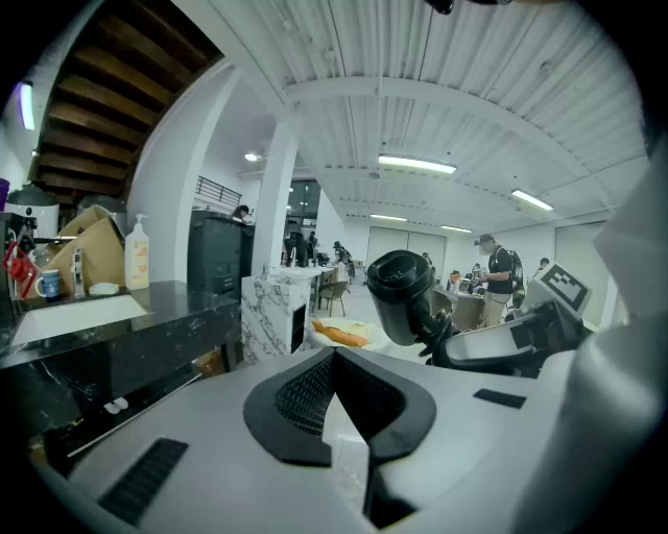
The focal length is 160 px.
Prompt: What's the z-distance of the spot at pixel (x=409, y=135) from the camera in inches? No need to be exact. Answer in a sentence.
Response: The scene depth at the spot at pixel (x=409, y=135) is 66 in.

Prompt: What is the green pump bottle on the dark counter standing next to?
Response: The pump bottle is white, not green; it's beside a brown cardboard-like object.

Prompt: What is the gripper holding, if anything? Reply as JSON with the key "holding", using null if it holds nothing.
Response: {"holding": null}

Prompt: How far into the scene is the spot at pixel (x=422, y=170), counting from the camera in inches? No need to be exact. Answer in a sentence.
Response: Looking through the camera, the spot at pixel (x=422, y=170) is about 97 in away.

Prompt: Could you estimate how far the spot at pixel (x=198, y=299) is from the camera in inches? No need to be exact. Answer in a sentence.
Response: The spot at pixel (x=198, y=299) appears at a camera distance of 19 in.

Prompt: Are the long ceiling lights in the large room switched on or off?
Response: Switched on

